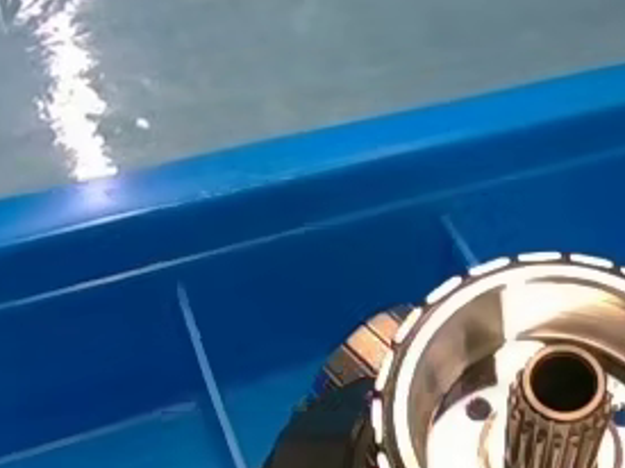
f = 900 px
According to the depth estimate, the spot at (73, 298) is 163 millimetres from the camera.
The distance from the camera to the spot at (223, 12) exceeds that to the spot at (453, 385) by 227 millimetres.
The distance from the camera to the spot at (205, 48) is 305 millimetres.
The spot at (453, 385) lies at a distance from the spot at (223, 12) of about 248 millimetres.
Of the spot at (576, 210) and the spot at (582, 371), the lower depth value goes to the spot at (582, 371).
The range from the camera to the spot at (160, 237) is 162 millimetres.
